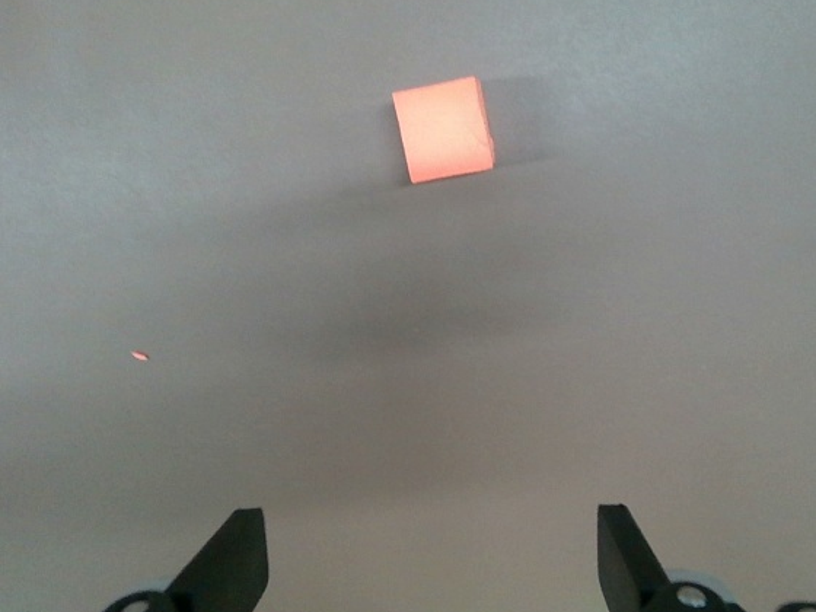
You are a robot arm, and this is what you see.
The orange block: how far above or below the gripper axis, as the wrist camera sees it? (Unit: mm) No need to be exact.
Up 167 millimeters
